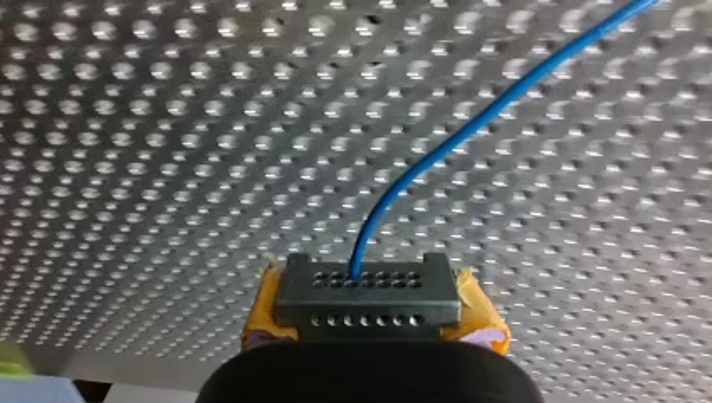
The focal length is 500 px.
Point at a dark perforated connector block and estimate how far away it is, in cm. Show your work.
Pixel: (397, 304)
Edge pixels: (277, 296), (457, 296)
Size in pixels = 457 - 277 = 180 px
Actual size: about 4.0 cm
Depth = focal length * actual size / size in pixels = 500 * 4.0 / 180 = 11.1 cm
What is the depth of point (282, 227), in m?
0.304
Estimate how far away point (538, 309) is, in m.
0.322
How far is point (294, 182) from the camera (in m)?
0.277
